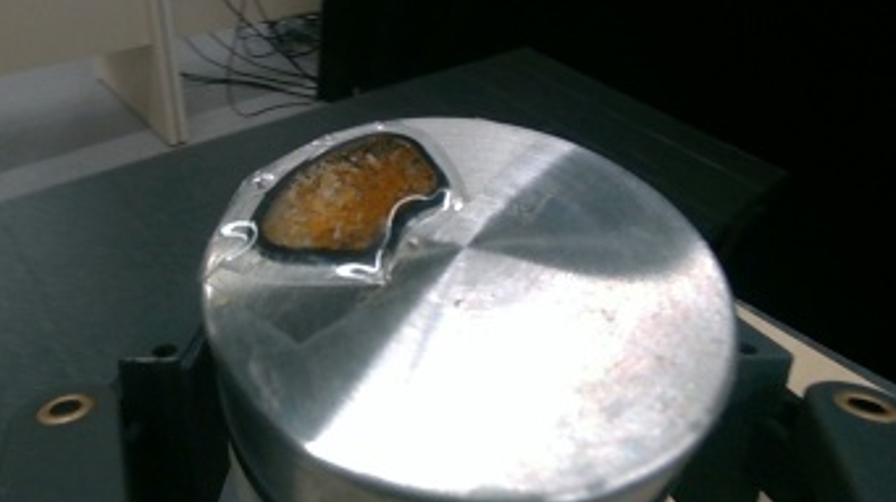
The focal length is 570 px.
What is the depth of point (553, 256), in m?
0.07
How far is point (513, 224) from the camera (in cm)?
7.7
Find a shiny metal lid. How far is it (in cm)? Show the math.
Position in the image: (476, 385)
Opposite edges: (211, 339), (734, 339)
Span in pixels = 734 - 211 = 523 px
Actual span ≈ 6.1 cm
Depth = focal length × actual span / span in pixels = 570 × 6.1 / 523 = 6.6 cm
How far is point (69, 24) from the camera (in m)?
1.45
